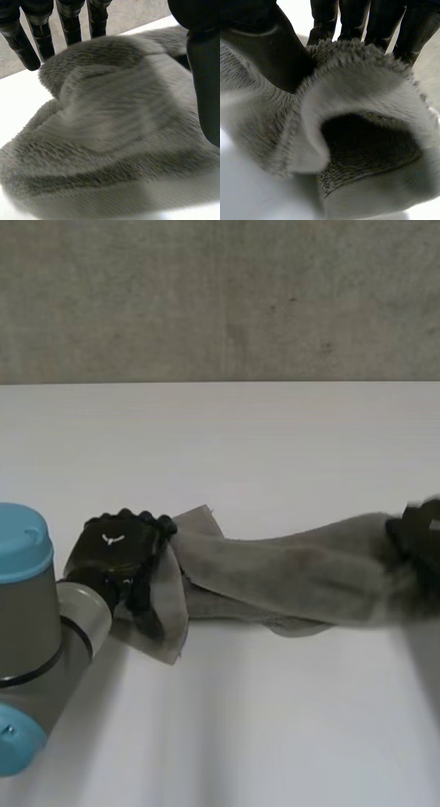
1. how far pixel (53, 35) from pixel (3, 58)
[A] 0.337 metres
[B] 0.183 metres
B
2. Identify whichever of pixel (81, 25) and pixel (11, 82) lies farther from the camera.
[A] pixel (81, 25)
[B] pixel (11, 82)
A
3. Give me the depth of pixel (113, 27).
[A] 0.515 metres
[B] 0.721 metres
B
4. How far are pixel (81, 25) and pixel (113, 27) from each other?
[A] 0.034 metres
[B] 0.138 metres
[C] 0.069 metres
B
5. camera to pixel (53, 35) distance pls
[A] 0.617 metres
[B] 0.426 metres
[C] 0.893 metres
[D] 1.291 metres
A
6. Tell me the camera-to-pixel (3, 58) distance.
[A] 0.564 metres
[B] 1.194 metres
A
